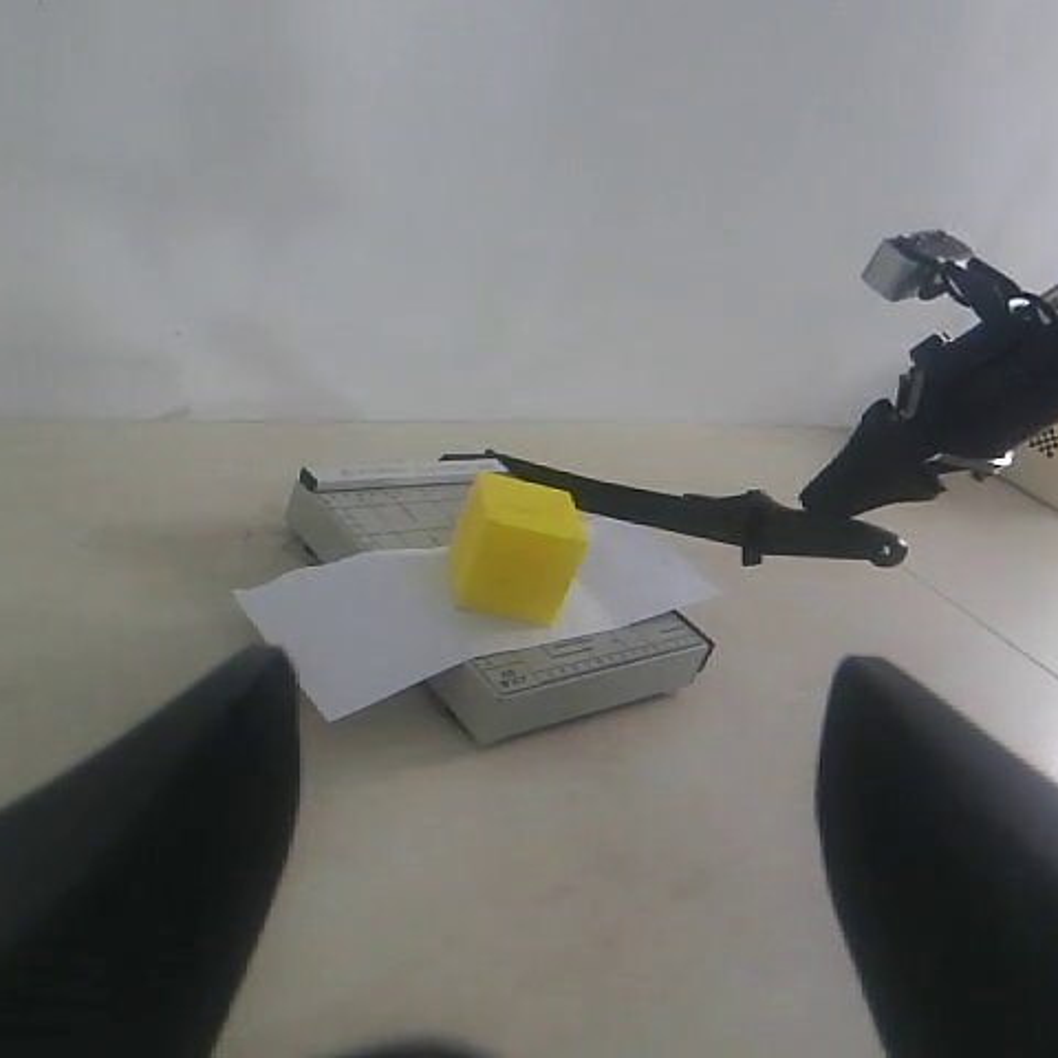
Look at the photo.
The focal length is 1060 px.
Give me the width of the cube, please.
About 75 mm.
